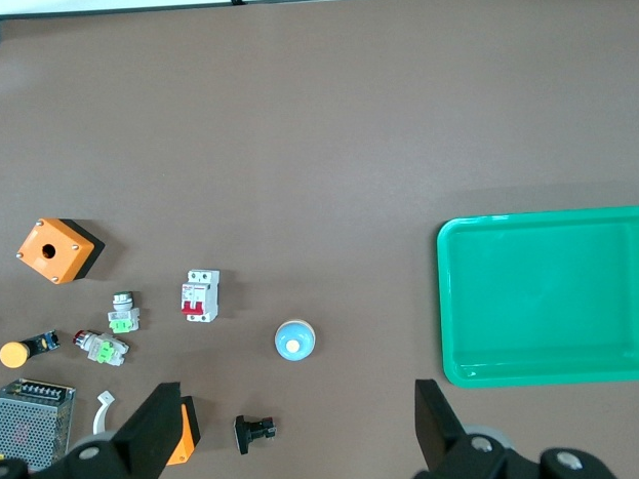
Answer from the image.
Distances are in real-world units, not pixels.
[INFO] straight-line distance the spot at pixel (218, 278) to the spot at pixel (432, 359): 37cm
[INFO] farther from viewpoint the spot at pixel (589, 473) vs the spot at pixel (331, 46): The spot at pixel (331, 46)
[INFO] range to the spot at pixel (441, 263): 60cm
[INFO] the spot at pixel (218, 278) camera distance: 65cm
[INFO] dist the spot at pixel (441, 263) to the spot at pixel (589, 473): 53cm
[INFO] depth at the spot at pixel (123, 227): 65cm
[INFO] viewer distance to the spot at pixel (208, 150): 64cm
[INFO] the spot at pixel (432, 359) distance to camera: 63cm
